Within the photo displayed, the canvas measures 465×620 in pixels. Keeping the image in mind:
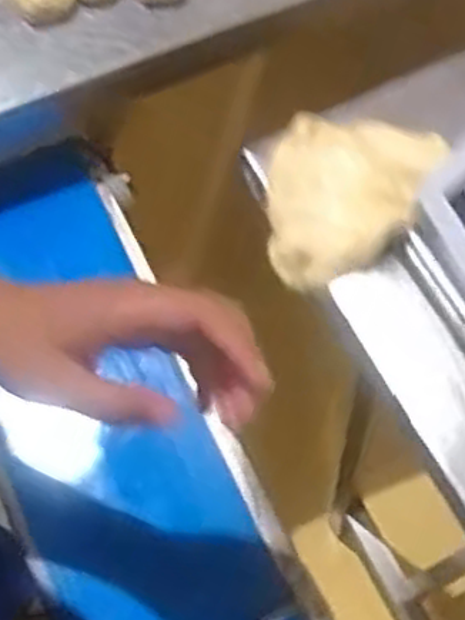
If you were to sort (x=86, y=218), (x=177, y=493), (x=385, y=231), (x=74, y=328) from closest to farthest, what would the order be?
(x=74, y=328), (x=385, y=231), (x=177, y=493), (x=86, y=218)

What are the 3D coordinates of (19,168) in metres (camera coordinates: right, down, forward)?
(-0.185, -0.122, 0.817)

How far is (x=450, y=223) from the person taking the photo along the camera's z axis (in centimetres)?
51.8

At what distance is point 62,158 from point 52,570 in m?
0.355

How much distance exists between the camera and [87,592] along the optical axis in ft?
2.154

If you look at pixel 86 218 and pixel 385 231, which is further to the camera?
pixel 86 218

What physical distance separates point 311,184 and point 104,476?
268mm

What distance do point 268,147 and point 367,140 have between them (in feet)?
0.201

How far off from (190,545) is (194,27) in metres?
0.400

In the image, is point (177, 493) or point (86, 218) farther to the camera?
point (86, 218)

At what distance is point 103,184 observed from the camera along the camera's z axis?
79.5 centimetres

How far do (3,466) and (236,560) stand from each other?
18.4cm

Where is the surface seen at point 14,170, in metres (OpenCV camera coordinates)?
(-0.189, -0.121, 0.816)

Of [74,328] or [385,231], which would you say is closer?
[74,328]

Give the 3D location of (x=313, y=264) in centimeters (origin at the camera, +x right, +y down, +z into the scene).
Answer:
(4.7, -2.6, 54.9)

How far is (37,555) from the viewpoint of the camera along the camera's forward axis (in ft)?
2.163

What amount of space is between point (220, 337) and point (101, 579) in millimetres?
322

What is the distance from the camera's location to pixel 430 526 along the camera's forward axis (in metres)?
1.611

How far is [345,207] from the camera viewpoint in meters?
0.557

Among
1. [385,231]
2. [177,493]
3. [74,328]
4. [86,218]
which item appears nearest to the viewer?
[74,328]

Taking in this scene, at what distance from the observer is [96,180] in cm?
79.7

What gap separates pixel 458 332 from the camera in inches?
20.91

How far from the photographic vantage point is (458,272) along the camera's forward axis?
1.680ft
